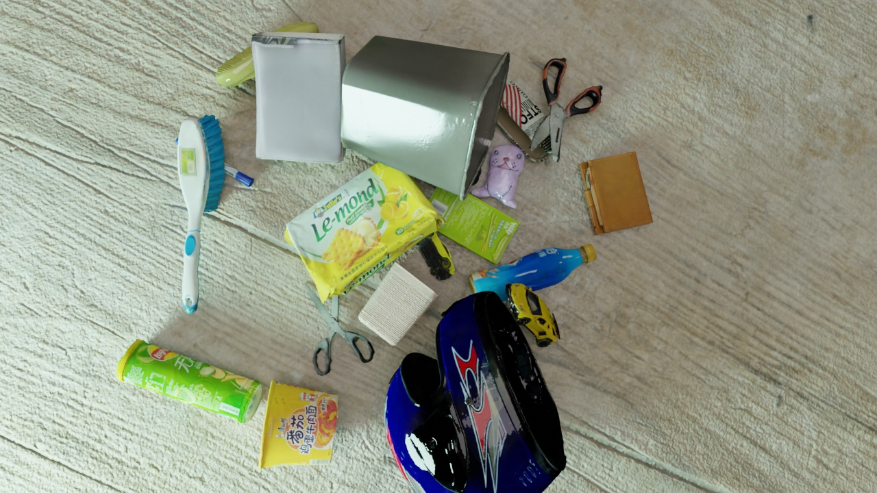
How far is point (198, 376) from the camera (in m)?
0.977
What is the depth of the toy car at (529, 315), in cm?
102.1
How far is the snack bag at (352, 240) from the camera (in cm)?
102.8
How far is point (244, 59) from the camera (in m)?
1.020
